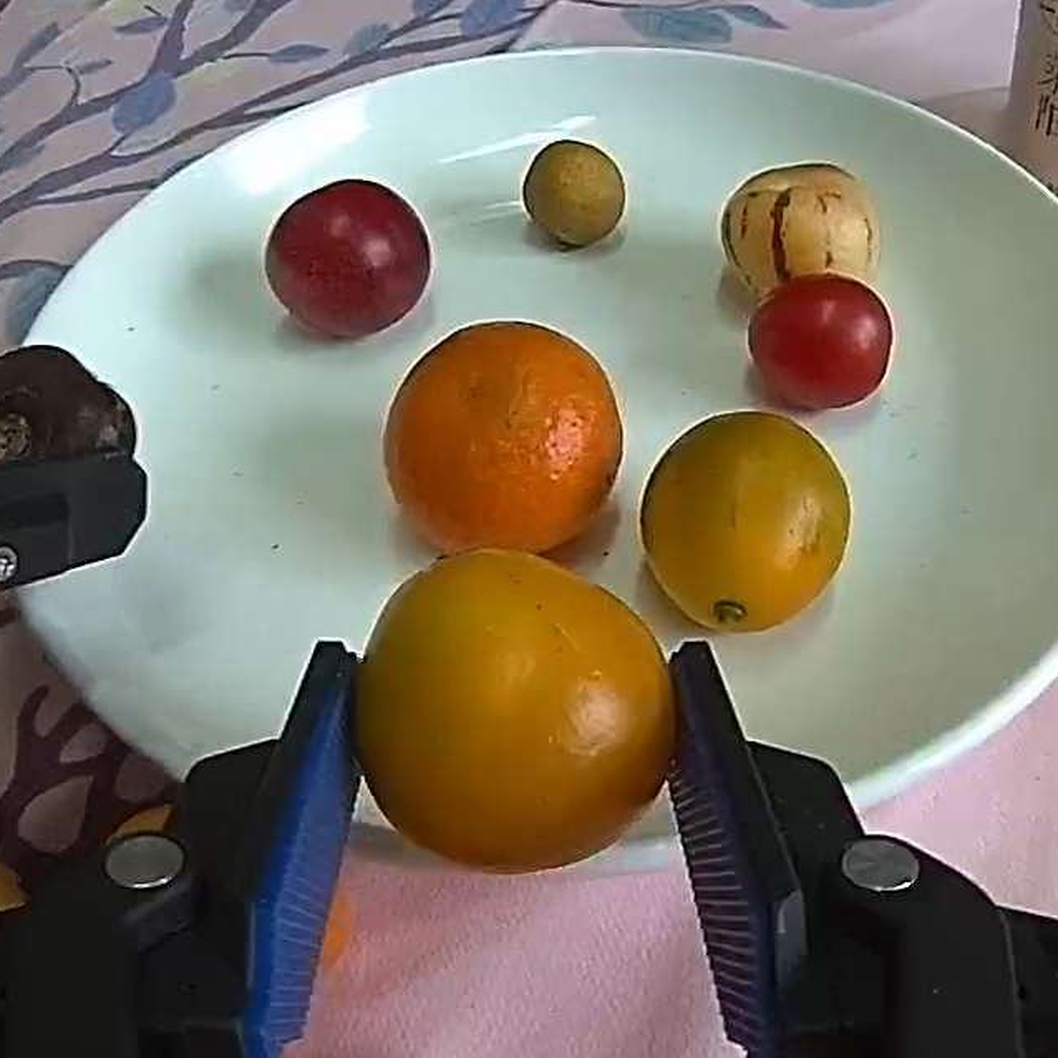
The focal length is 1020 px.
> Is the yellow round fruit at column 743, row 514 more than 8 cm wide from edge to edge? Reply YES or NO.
NO
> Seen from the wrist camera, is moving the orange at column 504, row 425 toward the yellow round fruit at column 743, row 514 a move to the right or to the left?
right
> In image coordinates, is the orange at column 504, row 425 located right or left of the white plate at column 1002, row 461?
left
